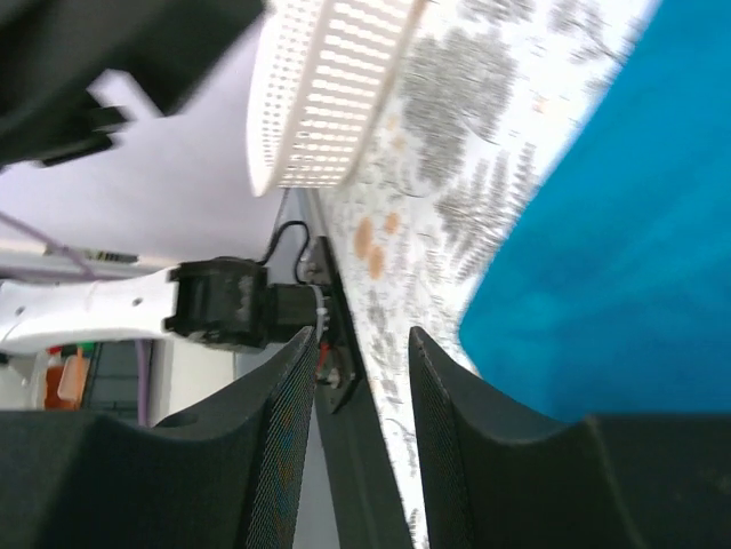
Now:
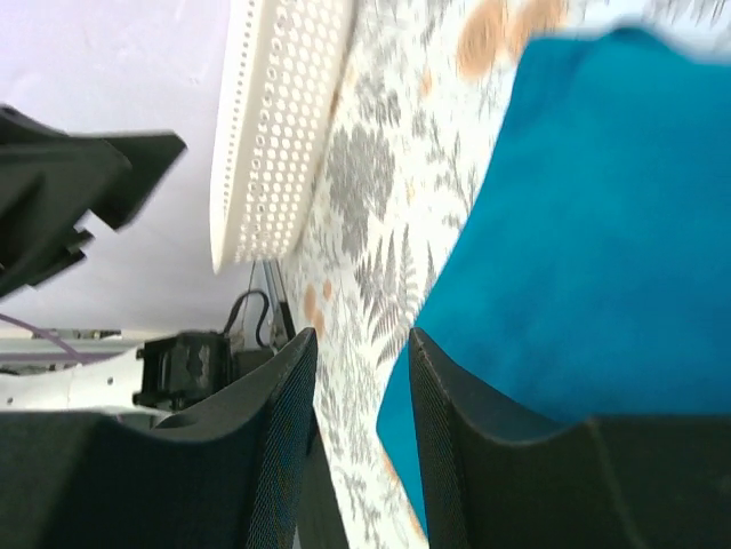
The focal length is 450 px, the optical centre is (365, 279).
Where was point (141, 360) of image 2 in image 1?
[173, 283]
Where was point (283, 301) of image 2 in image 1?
[324, 236]
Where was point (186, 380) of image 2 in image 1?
[225, 310]
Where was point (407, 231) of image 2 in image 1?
[529, 151]
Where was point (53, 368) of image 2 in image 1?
[68, 283]
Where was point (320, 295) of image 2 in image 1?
[380, 229]
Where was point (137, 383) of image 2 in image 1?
[168, 308]
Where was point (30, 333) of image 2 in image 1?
[41, 248]
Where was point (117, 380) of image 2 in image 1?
[145, 301]
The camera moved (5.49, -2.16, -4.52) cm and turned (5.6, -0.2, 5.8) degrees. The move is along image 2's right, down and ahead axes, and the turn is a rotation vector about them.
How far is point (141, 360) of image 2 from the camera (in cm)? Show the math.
Same point in image 1: (173, 283)
Lens distortion: small
Without the rotation = (173, 283) rotated by (-5.6, 0.2, -5.8) degrees = (177, 347)
Parallax in x = 177 - 141 = 36 px
Pixels from centre = 177 - 365 = -188 px
Depth = (focal length × move right - pixels from centre × move ahead) / parallax = (450 × 5.49 - (-188) × (-4.52)) / 36 = (2470.5 - 849.76) / 36 = 1620.74 / 36 = 45.0 cm
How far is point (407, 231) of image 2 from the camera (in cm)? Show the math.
Same point in image 1: (529, 151)
Lens distortion: small
Without the rotation = (529, 151) rotated by (-5.6, 0.2, -5.8) degrees = (516, 182)
Parallax in x = 516 - 407 = 109 px
Pixels from centre = 516 - 365 = 151 px
Depth = (focal length × move right - pixels from centre × move ahead) / parallax = (450 × 5.49 - 151 × (-4.52)) / 109 = (2470.5 - (-682.52)) / 109 = 3153.02 / 109 = 28.9 cm
